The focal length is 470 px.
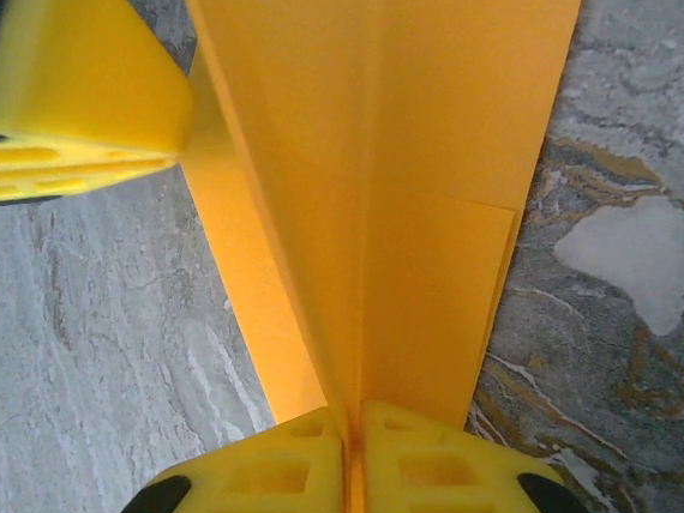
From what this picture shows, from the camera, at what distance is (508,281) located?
3.34 inches

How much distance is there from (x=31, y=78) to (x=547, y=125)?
0.083m

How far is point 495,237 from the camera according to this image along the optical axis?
0.085 metres

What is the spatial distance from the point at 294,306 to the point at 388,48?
0.193 ft

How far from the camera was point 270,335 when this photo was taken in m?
0.112

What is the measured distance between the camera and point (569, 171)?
0.263 ft

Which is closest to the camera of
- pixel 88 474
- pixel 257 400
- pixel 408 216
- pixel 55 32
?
pixel 55 32

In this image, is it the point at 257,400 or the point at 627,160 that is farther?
the point at 257,400

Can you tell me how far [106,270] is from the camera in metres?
0.148

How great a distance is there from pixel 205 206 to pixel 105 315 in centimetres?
5.5

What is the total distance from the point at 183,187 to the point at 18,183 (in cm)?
4.1

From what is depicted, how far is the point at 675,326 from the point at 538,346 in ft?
0.068

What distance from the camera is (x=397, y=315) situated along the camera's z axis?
0.307ft

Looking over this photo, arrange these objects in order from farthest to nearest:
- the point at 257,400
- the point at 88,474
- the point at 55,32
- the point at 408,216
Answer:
the point at 88,474 → the point at 257,400 → the point at 408,216 → the point at 55,32

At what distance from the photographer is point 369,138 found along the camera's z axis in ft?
0.321

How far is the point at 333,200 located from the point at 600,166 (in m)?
0.052

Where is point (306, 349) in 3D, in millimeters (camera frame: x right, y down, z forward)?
(-8, 20, 104)

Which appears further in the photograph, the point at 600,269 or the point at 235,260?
the point at 235,260

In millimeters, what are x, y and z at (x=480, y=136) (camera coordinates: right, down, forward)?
(26, -22, 86)

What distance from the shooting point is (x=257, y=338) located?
0.374 feet

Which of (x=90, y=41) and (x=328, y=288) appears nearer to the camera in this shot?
(x=90, y=41)

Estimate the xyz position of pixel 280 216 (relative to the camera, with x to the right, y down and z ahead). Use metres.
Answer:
(-0.014, -0.009, 0.109)

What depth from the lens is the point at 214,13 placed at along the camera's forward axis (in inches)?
4.82
